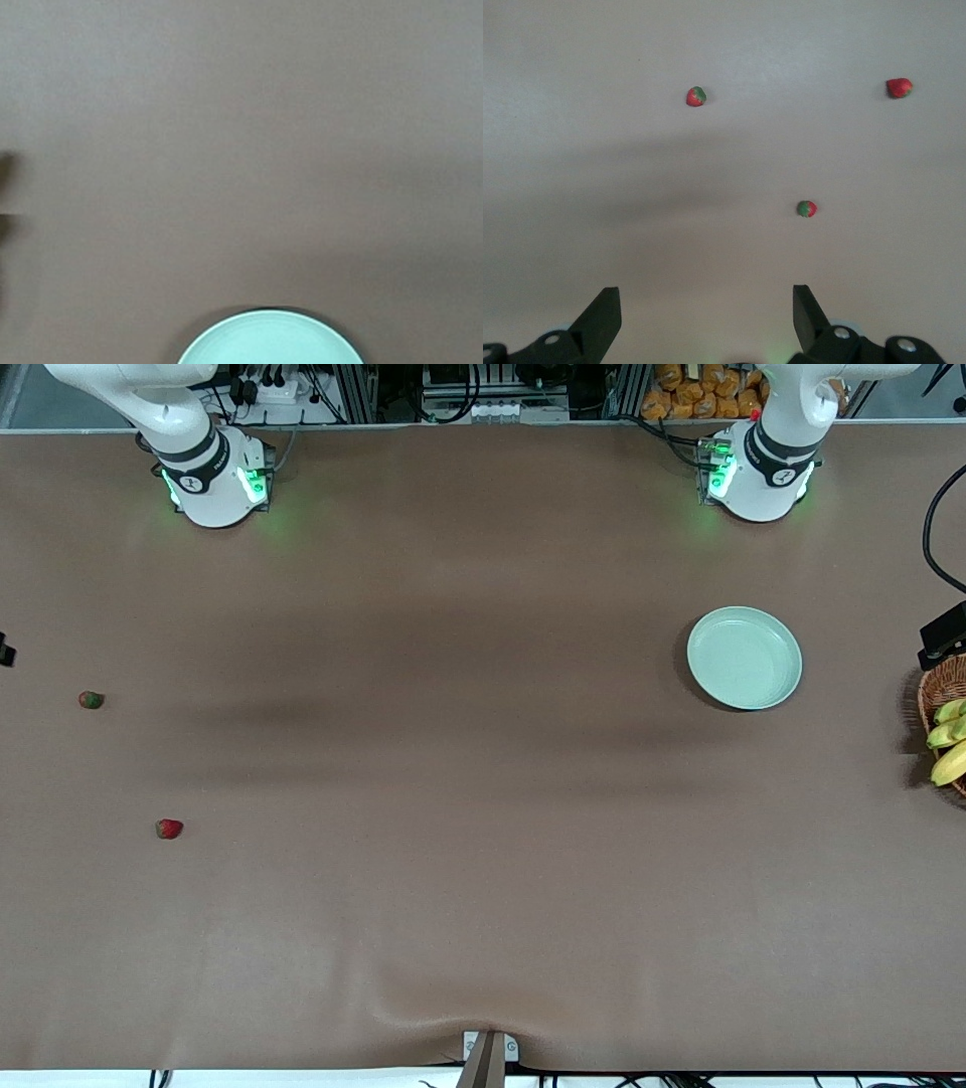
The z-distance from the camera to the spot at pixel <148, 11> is 55.6cm.
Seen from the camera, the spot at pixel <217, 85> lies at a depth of 56.6cm.
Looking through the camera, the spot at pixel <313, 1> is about 55.6cm away.
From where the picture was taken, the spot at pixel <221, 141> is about 57.2cm away.
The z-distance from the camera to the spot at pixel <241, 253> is 58.7cm.
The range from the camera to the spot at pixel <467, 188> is 57.9cm.
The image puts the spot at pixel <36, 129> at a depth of 57.0cm.
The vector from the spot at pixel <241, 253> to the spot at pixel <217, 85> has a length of 15.9cm.
